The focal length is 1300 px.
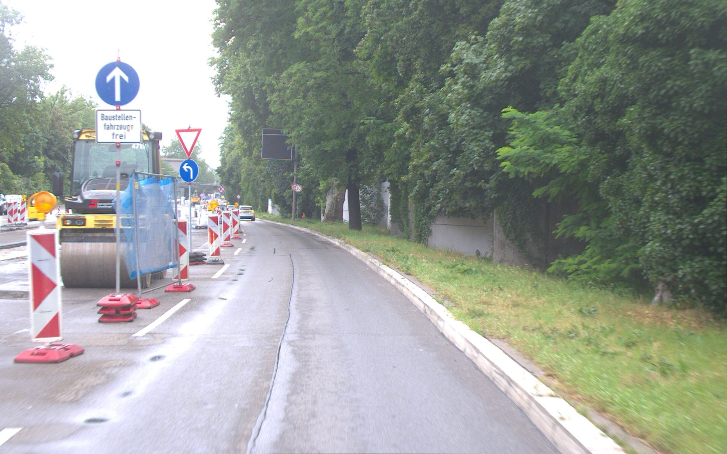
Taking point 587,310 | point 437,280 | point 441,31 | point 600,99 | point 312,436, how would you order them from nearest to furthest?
point 312,436 → point 587,310 → point 600,99 → point 437,280 → point 441,31

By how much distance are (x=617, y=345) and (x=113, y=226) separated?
502 inches

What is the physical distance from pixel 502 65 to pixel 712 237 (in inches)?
424

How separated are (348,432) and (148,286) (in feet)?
36.3

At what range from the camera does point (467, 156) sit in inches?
1244

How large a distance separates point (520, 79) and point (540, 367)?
57.5 feet

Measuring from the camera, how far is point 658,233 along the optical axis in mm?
20631

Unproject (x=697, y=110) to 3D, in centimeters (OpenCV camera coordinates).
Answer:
(404, -133, 1559)

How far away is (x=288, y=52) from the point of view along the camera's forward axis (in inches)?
2722

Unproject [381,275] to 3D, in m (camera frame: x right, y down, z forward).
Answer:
(0.43, 1.10, 27.15)

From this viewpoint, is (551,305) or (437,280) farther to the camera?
(437,280)

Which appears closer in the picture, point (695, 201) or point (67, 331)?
point (67, 331)

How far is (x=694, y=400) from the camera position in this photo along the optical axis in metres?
8.82

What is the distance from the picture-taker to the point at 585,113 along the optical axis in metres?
22.0

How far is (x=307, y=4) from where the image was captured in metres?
63.2

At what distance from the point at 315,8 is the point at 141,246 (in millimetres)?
41543

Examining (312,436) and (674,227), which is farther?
(674,227)

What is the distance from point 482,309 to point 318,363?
4.24m

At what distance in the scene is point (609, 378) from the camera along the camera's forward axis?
381 inches

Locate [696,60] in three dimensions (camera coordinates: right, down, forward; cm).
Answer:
(402, -192, 1553)

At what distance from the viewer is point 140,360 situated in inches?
489

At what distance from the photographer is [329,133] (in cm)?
6797

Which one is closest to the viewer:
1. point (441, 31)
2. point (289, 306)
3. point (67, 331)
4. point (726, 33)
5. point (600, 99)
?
point (67, 331)
